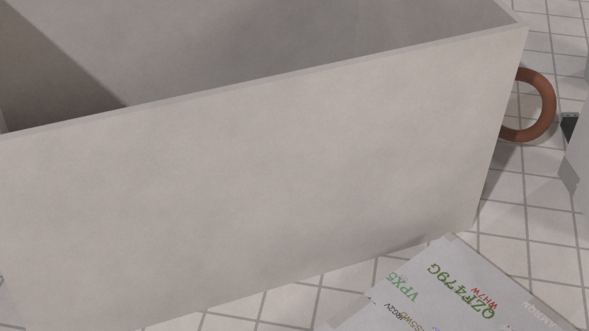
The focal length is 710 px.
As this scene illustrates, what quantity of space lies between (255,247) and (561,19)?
0.448 m

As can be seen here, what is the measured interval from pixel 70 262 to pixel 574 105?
0.441m

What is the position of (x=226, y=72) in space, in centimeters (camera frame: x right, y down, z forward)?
(-5.6, -7.6, 58.4)

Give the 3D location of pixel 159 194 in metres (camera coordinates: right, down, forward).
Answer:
(-0.071, 0.015, 0.373)

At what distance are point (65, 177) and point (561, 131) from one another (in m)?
0.413

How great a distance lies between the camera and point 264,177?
0.394m

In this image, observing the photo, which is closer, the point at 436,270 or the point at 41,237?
the point at 41,237

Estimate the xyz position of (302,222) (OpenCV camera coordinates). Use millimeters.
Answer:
(5, 35, 433)

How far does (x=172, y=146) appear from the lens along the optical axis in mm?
354

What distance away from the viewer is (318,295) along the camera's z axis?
1.525ft

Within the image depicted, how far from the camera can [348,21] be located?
59.5cm

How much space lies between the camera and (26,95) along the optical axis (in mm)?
530

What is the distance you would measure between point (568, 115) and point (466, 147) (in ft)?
0.634

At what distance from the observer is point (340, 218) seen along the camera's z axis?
17.49 inches

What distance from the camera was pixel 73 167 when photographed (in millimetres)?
340

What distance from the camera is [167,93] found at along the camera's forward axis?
0.576 metres

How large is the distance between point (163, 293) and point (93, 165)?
0.385 feet

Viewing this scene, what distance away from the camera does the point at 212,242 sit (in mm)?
414

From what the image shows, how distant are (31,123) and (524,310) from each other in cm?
38.1
